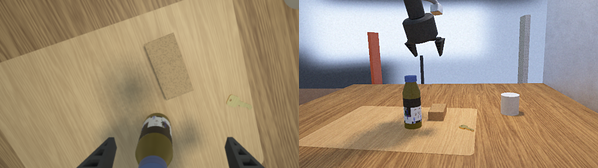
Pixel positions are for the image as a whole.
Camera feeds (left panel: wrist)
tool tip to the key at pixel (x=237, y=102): 20.7 cm.
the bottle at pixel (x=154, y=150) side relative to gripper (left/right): Left.
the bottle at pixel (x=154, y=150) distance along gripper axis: 4.7 cm.
